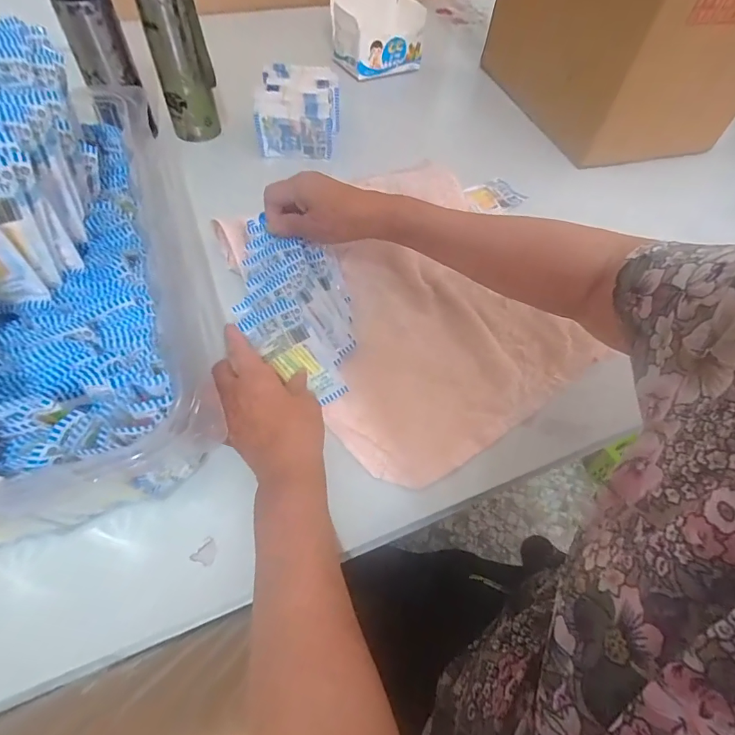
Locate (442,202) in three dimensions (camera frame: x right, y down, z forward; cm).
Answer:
(10.0, -21.9, 55.3)

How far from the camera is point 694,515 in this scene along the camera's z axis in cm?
18.9

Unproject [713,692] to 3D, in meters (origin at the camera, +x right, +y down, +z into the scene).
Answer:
(0.135, 0.127, 0.162)

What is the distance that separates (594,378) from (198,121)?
64.2 cm

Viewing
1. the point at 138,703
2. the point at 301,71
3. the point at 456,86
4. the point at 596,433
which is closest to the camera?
the point at 138,703

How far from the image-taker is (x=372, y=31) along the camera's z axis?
0.782m

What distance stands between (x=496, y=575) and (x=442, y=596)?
0.192 feet

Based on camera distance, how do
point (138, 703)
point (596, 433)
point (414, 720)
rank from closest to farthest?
point (138, 703)
point (414, 720)
point (596, 433)

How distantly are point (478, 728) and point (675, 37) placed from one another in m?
0.777

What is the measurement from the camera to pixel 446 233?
1.240 ft

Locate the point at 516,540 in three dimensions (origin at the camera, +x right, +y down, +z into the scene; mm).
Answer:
(344, 401, 961)

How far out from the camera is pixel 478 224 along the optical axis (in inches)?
14.74

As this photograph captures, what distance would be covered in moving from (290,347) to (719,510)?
1.054ft

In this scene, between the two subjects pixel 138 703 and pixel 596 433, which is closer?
pixel 138 703

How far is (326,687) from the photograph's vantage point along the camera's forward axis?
0.187m

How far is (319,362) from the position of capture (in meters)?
0.401

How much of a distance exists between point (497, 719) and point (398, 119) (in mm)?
1051

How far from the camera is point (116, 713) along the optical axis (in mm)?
280

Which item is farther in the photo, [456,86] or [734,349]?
[456,86]

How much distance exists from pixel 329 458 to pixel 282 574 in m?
0.139

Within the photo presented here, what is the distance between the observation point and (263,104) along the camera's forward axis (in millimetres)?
573

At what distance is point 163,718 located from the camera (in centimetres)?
27.2

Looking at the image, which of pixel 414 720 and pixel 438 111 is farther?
pixel 438 111
